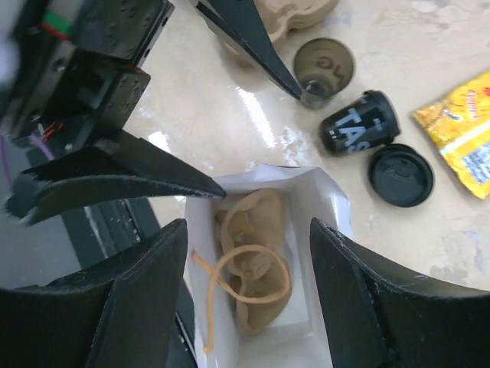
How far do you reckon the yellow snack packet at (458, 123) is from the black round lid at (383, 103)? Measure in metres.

0.154

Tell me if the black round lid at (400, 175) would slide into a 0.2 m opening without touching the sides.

Yes.

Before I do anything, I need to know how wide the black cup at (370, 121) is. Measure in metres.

0.072

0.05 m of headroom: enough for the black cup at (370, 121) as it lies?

No.

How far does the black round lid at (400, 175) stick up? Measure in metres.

0.029

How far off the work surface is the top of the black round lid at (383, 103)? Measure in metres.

0.086

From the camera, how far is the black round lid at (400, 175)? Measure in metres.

0.476

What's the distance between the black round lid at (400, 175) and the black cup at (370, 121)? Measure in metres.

0.108

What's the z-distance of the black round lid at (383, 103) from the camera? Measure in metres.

0.427

